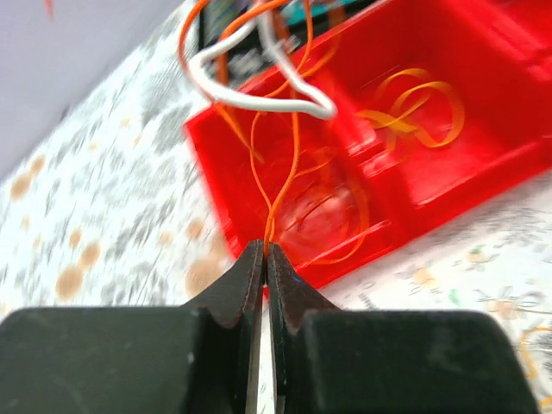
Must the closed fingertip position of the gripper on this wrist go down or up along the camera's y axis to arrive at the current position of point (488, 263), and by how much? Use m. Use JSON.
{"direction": "down", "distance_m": 0.023}

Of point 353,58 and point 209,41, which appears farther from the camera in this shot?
point 209,41

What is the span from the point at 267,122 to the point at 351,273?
160mm

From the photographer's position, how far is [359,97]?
1.113 ft

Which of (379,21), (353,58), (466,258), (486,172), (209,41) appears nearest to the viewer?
(486,172)

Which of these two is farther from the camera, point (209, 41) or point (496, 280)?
point (209, 41)

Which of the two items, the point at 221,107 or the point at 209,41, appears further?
the point at 209,41

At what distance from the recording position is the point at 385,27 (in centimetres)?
28.9

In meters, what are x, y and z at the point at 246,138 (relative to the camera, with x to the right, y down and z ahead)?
(-0.022, -0.070, 0.329)

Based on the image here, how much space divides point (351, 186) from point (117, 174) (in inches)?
11.70

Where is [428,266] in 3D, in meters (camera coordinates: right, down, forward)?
(0.127, 0.045, 0.268)

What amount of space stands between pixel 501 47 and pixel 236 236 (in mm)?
225

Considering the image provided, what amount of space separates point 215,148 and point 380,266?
0.18 m

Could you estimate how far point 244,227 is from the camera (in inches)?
10.94

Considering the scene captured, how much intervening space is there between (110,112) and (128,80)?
2.17 inches

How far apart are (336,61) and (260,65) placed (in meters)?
0.12

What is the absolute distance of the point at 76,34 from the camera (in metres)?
0.47

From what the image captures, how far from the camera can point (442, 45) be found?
0.929ft

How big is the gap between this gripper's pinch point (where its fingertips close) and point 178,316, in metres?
0.11

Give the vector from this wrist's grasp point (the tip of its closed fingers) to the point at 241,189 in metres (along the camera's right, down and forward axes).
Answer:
(-0.026, -0.039, 0.191)

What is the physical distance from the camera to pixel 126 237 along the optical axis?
0.39 metres

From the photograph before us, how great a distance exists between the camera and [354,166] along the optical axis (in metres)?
0.24

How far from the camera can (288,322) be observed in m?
0.07

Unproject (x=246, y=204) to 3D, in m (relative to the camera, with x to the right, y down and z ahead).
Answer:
(-0.022, -0.005, 0.327)

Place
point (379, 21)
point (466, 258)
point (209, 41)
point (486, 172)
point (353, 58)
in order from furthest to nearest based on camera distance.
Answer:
point (209, 41) > point (353, 58) > point (379, 21) > point (466, 258) > point (486, 172)

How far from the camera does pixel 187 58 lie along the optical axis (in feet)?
1.50

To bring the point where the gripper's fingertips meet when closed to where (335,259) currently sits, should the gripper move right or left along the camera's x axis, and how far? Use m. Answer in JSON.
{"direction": "right", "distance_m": 0.050}
